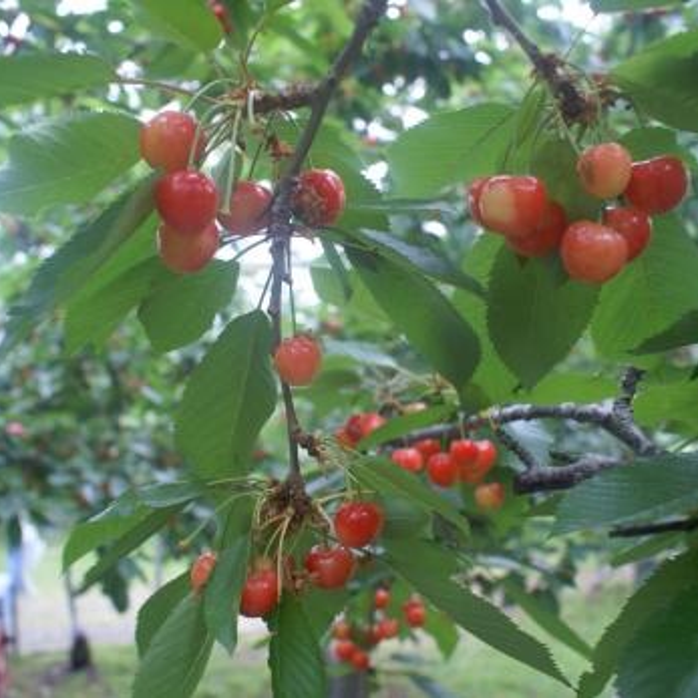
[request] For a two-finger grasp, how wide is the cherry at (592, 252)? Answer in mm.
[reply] 23 mm or so.
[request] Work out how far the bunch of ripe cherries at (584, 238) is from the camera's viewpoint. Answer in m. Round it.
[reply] 0.48 m.
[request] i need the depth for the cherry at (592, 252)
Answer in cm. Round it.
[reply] Looks like 48 cm.
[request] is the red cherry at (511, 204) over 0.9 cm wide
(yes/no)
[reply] yes
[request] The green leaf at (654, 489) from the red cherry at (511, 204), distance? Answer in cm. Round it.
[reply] Around 11 cm, point to point.
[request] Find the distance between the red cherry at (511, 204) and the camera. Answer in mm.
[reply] It's about 481 mm away.
